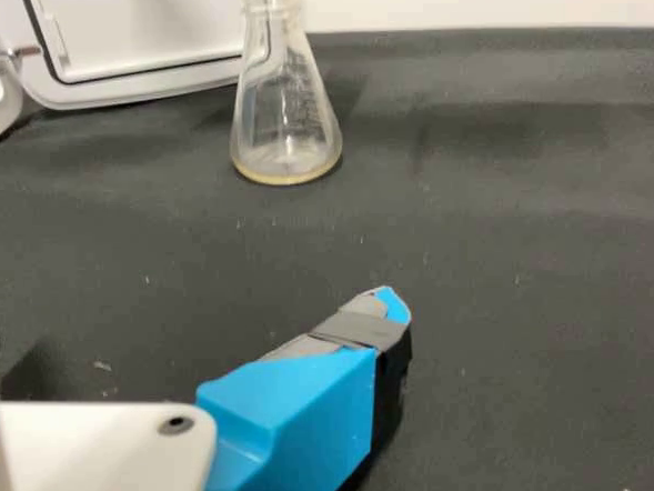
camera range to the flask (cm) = 30.9
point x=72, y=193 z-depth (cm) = 33.9
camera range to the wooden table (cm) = not in the image
